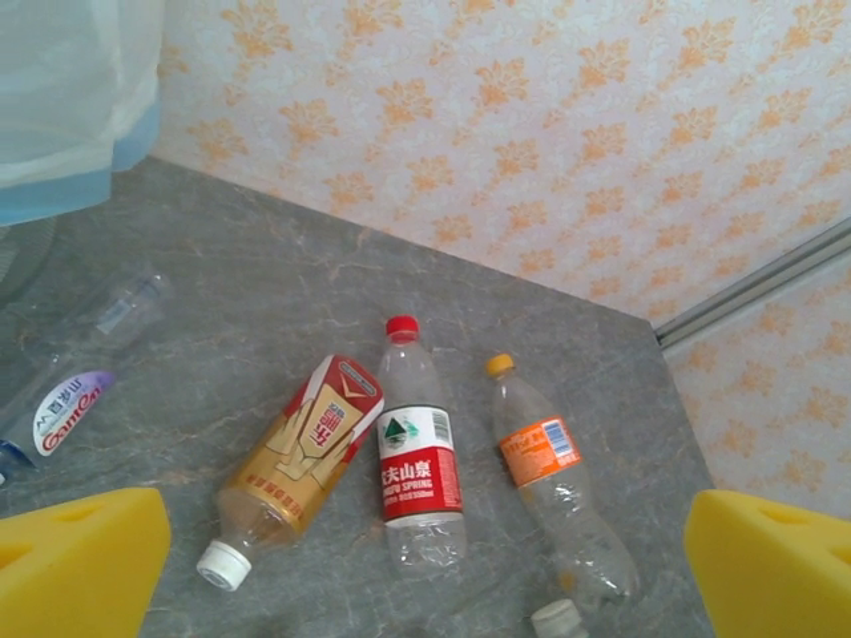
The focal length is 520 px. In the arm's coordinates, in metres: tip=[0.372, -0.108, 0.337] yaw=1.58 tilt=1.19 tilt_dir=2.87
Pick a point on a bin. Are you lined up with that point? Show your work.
Bin: at (67, 93)
Going straight down, the gripper lands: below the image
Offset right in the image ~ -0.112 m
Offset up in the image ~ 0.175 m
Image right, in the arm's axes = (cos(yaw), sin(yaw)) = (cos(1.58), sin(1.58)) = (-0.009, 1.000)
Image up, in the arm's axes = (-sin(yaw), cos(yaw)) = (-1.000, -0.009)
Move = offset right * image right + offset up * image up = -0.112 * (-0.009, 1.000) + 0.175 * (-1.000, -0.009) = (-0.174, -0.114) m
Target = tip + move = (0.372, -0.108) + (-0.174, -0.114) = (0.198, -0.222) m
Distance to move = sqrt((-0.174)**2 + (-0.114)**2) = 0.208 m
Lined up (within 0.02 m)? 0.208 >= 0.02, so no
